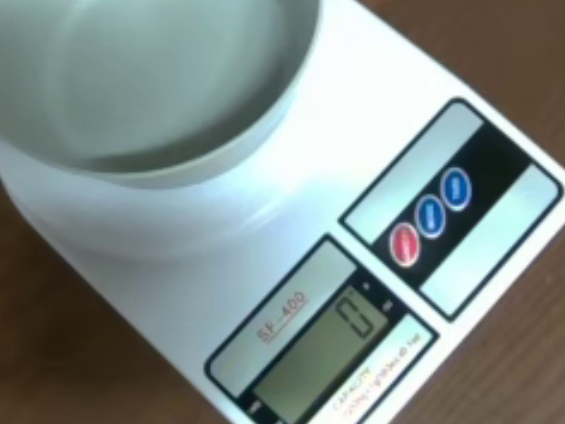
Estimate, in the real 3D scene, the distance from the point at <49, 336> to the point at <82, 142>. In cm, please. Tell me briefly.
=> About 8.0 centimeters, straight-line.
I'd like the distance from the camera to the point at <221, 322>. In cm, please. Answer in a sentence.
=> The depth is 28.1 centimeters.
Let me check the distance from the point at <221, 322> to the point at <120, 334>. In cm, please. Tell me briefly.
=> Just about 4.9 centimeters.
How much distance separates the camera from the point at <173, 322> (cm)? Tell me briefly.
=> Roughly 28.1 centimeters.
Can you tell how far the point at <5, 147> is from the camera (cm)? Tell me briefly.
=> About 28.5 centimeters from the camera.
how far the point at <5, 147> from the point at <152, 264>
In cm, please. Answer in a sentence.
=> It comes to 6.8 centimeters.
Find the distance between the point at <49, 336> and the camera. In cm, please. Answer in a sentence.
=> It's about 30.8 centimeters away.
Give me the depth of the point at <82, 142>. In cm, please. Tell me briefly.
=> Depth: 28.6 centimeters.
